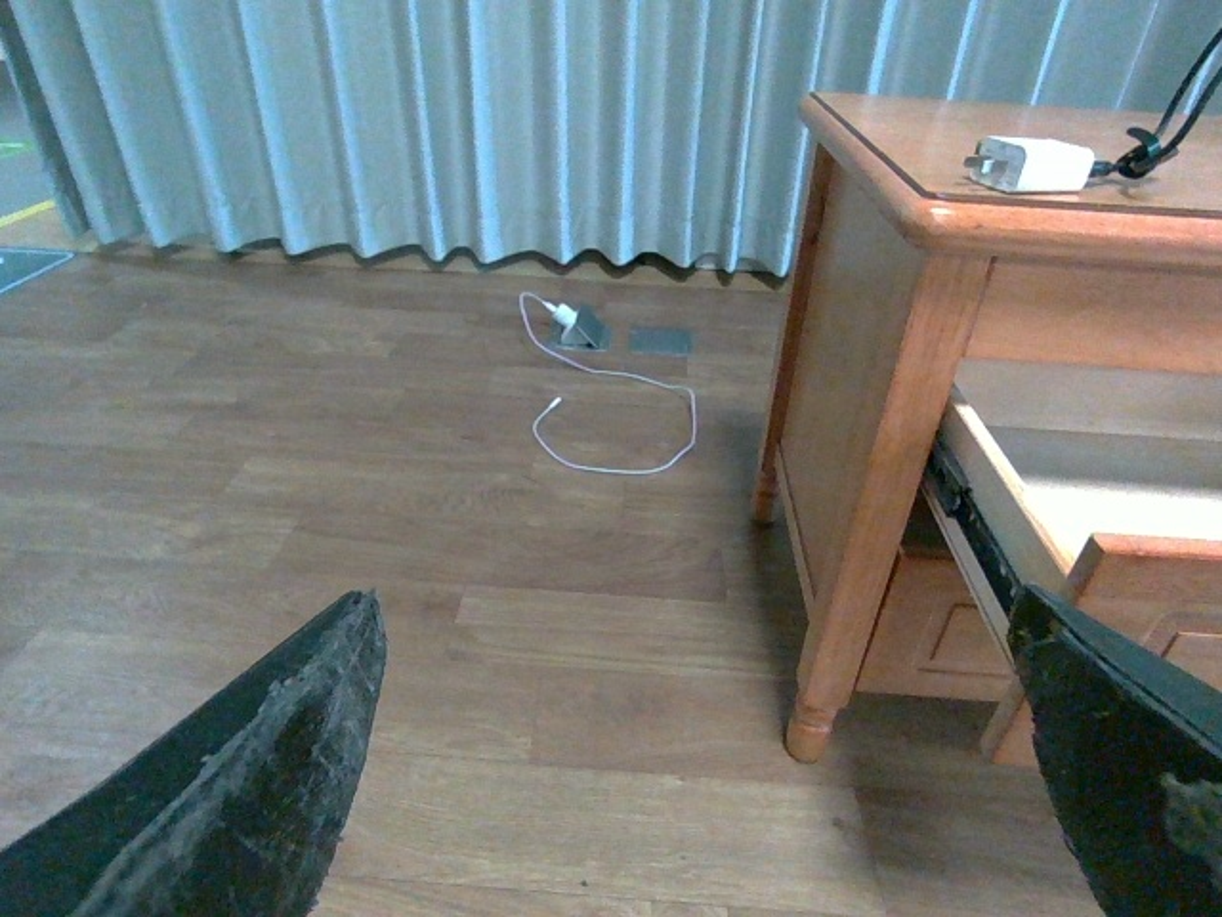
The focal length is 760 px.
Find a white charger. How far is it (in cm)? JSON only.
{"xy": [1007, 163], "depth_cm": 39.4}
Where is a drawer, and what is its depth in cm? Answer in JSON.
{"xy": [1075, 505], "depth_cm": 51.1}
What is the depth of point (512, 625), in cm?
83.4
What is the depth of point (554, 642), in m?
0.81
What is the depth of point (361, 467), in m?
1.07
